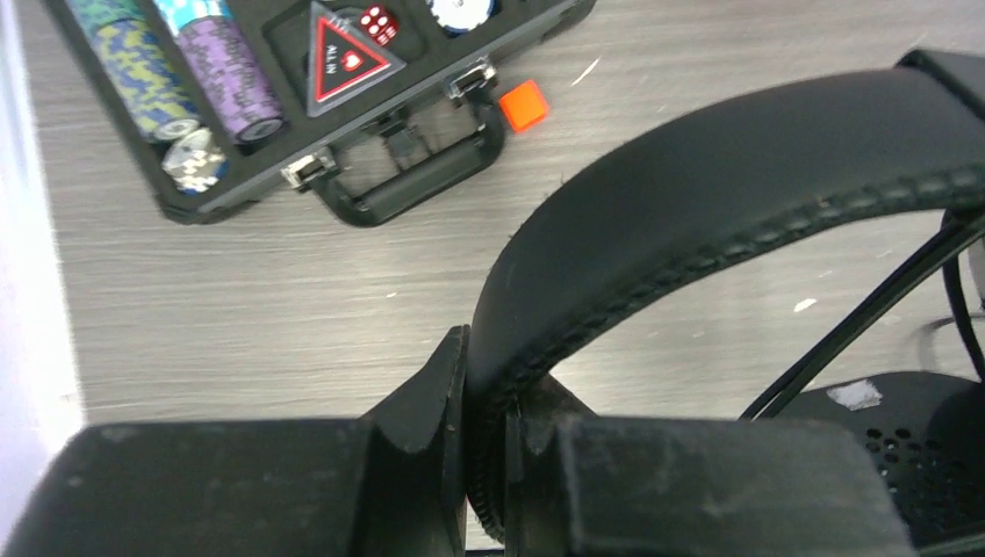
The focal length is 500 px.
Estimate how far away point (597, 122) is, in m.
0.371
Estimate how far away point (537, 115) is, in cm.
34.9
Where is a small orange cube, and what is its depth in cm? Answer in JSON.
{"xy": [522, 103], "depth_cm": 34.7}
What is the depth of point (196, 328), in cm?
40.2
